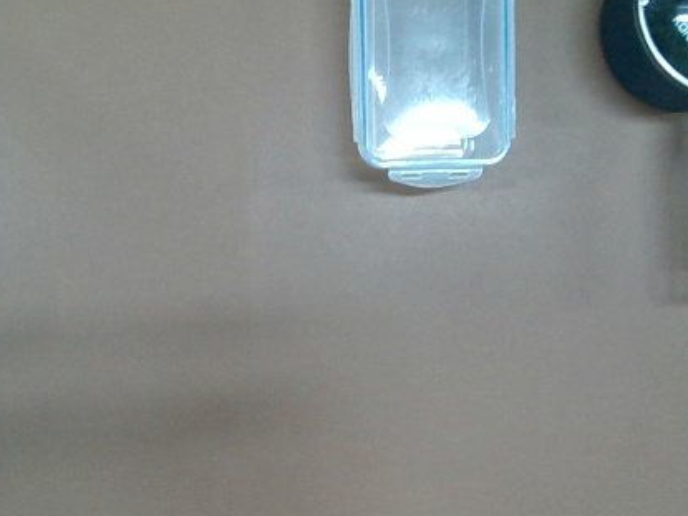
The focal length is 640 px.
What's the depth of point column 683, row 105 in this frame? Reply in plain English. The depth is 605 mm.
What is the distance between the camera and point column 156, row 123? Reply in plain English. I'd estimate 623 mm.
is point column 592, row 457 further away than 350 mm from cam yes
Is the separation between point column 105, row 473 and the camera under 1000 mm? yes
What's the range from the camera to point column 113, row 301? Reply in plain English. Estimated at 628 mm.
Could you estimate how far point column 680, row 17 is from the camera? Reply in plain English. Maybe 576 mm.
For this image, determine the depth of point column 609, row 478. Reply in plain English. The depth is 651 mm.
